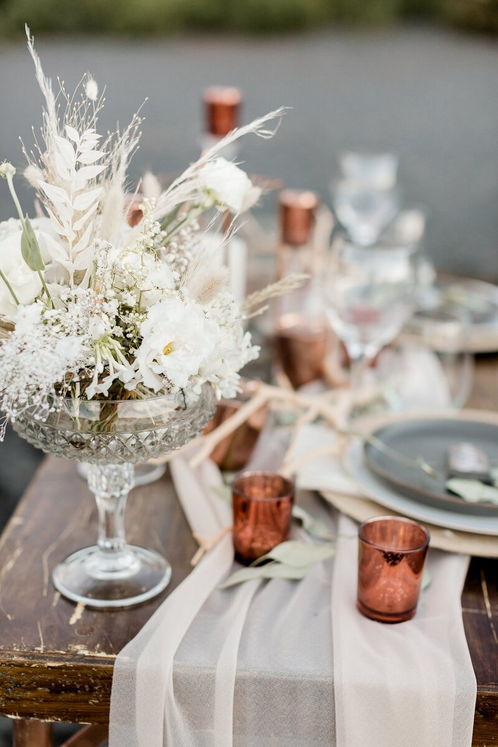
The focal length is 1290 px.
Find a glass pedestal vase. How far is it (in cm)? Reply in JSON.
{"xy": [113, 483], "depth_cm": 107.0}
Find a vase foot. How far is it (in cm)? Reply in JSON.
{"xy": [112, 576], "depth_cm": 108.3}
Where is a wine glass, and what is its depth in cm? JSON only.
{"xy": [369, 298], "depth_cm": 136.1}
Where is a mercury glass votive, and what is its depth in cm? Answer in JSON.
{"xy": [390, 568], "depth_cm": 100.6}
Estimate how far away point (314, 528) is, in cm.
114.9
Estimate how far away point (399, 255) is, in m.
1.383
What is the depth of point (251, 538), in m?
1.095
